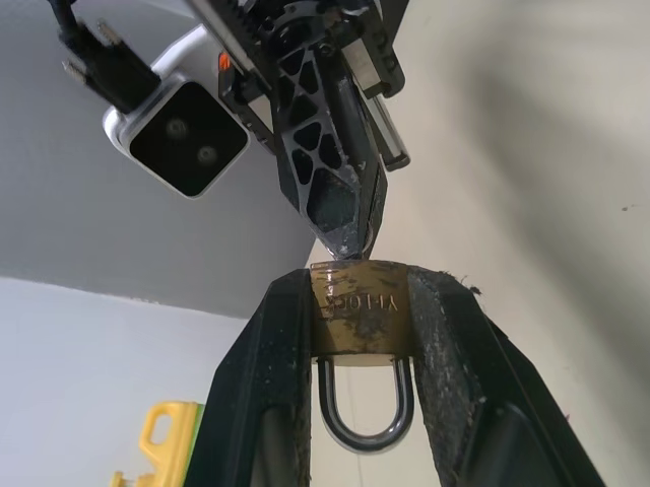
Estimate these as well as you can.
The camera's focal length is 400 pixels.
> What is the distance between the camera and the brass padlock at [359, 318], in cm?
about 8.8 centimeters
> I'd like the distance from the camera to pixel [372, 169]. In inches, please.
about 4.2 inches
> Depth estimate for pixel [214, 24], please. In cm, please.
about 10.9 centimeters
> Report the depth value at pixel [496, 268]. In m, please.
about 0.240 meters
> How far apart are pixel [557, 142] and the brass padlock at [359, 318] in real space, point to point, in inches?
about 7.3 inches
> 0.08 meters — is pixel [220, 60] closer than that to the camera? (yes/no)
no
